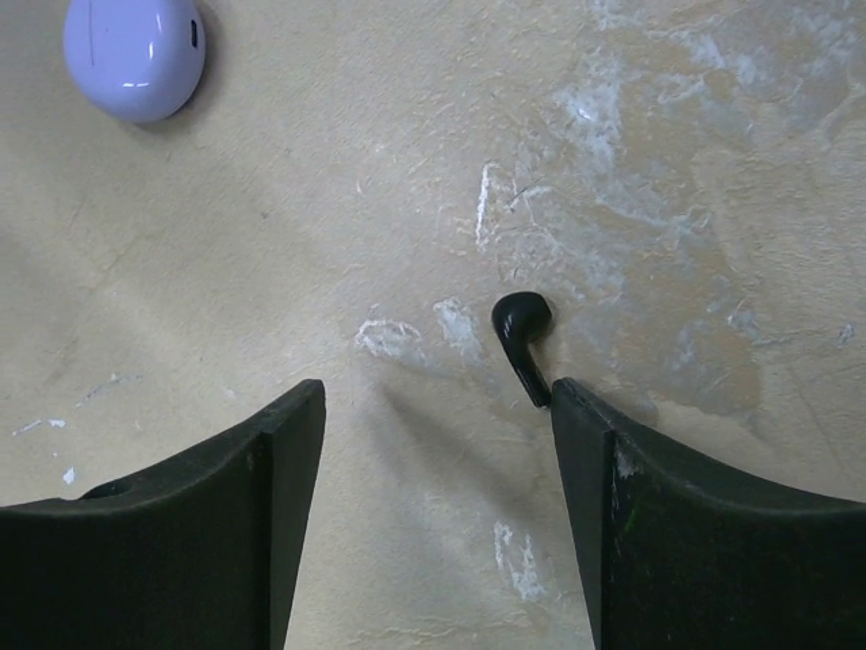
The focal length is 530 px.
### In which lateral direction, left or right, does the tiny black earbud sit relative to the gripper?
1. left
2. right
2

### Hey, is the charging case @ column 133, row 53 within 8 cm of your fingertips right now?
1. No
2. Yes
1

